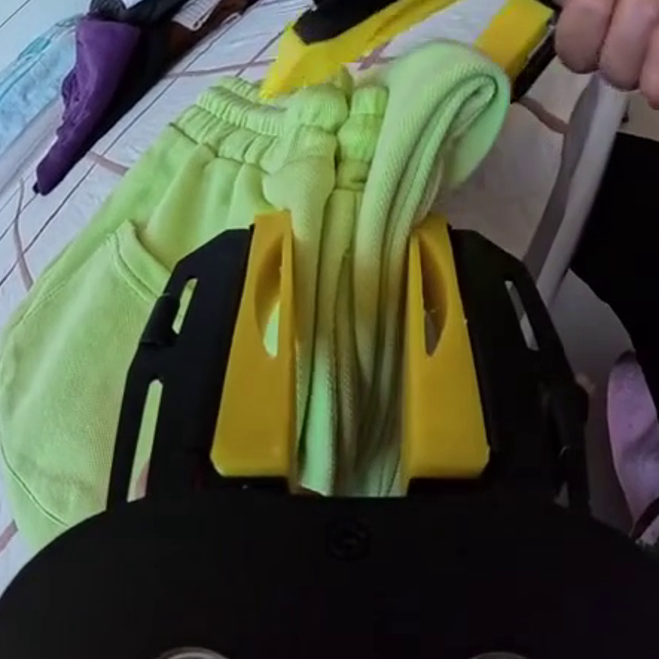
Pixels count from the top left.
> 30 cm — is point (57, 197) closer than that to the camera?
No.
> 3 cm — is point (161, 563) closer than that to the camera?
No.
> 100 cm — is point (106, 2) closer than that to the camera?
Yes.
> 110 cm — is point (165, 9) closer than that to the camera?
Yes.
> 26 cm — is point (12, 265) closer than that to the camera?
No.
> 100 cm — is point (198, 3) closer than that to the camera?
Yes.
